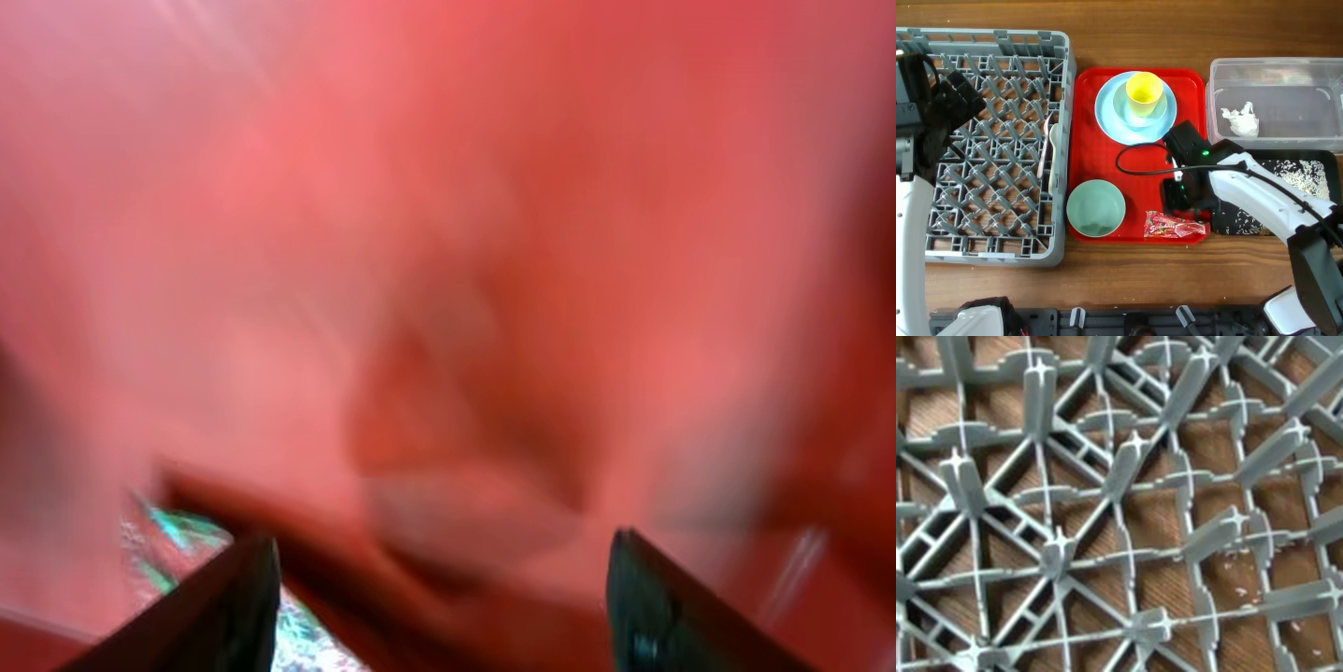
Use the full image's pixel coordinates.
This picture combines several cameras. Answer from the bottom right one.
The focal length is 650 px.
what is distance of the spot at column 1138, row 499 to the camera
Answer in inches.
14.1 in
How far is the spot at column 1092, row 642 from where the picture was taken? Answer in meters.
0.332 m
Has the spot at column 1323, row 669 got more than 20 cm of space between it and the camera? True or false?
True
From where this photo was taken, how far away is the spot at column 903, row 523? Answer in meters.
0.337 m
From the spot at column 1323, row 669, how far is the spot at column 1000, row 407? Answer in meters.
0.226 m
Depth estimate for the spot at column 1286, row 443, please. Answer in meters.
0.298 m
